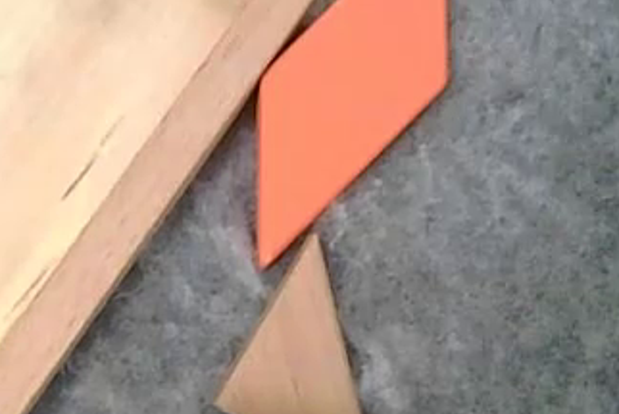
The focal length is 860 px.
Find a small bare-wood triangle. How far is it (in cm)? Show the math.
Pixel: (304, 380)
Endpoints: (219, 394), (348, 361)
Span in the image = √((348 - 219)² + (394 - 361)²) = 133 px
True span ≈ 2.3 cm
Depth = focal length × true span / span in the image = 860 × 2.3 / 133 = 14.9 cm
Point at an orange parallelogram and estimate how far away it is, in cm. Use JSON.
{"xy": [352, 76], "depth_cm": 15.6}
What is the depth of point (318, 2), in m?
0.16
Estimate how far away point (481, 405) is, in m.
0.16
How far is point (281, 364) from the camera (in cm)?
15.2
